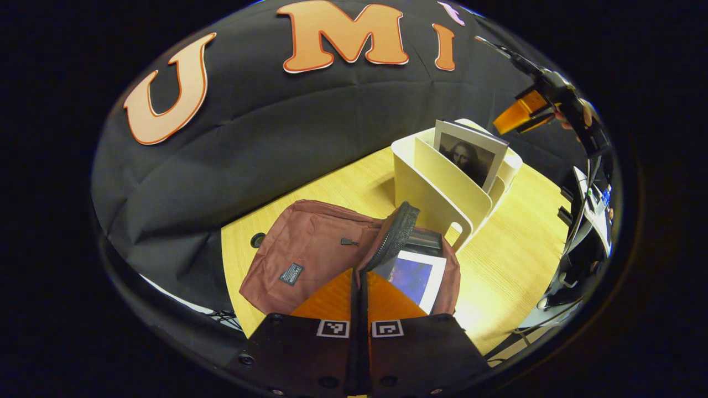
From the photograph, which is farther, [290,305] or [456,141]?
[456,141]

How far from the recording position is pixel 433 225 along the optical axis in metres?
0.338

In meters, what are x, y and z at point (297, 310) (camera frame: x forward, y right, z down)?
(0.078, -0.031, 0.069)

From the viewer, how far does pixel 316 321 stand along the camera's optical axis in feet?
0.212

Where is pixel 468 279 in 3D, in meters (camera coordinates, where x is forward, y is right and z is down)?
(0.282, 0.244, 0.188)

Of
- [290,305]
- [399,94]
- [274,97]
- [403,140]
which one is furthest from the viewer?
[399,94]

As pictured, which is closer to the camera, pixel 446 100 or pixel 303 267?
pixel 303 267

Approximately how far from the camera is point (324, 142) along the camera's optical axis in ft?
1.496

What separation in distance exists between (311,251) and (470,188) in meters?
0.340

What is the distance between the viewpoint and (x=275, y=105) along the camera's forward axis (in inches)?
11.54

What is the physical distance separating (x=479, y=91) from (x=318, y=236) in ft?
3.578

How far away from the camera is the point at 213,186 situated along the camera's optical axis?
329mm

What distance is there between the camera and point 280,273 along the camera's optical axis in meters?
0.280

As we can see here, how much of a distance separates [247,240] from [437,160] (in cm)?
55.1

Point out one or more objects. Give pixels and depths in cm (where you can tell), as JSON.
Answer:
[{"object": "wooden bench", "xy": [498, 265]}, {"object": "blue cover", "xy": [414, 276]}, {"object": "dark red schoolbag", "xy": [310, 249], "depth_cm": 32.4}]

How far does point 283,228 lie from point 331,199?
0.202m

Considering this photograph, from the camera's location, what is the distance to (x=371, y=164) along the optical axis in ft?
1.974

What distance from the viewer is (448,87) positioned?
0.499m
